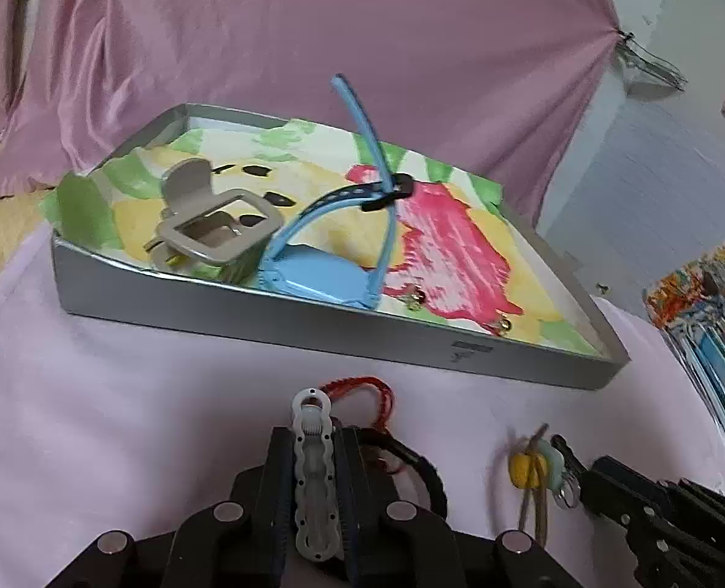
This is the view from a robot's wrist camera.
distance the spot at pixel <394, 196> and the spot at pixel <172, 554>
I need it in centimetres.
13 centimetres
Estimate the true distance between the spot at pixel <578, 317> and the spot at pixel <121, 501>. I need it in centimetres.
33 centimetres
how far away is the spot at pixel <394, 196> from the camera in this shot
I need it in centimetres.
14 centimetres
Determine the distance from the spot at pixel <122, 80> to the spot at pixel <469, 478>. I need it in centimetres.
91 centimetres
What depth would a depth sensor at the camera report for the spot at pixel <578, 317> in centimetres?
28 centimetres
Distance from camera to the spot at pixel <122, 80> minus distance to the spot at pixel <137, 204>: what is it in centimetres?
42 centimetres
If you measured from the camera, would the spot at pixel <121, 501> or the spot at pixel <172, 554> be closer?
The spot at pixel <172, 554>
